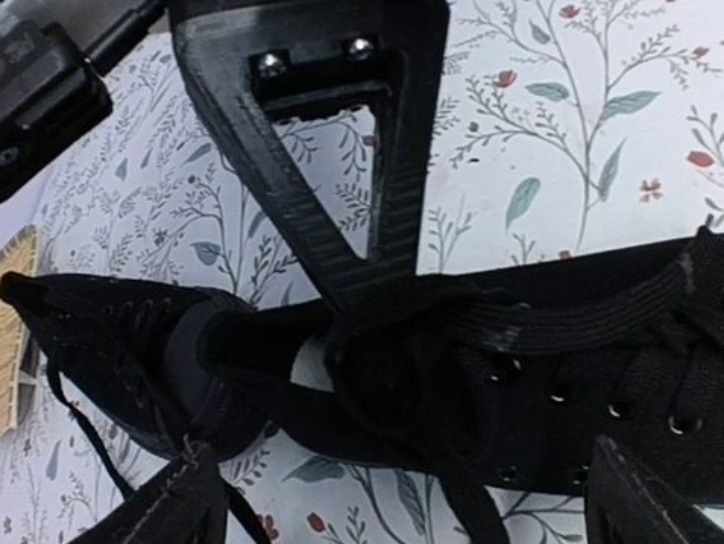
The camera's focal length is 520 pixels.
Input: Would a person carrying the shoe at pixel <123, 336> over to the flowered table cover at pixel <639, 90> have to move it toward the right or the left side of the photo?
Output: Right
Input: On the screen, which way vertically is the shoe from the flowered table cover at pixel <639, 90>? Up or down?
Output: Down
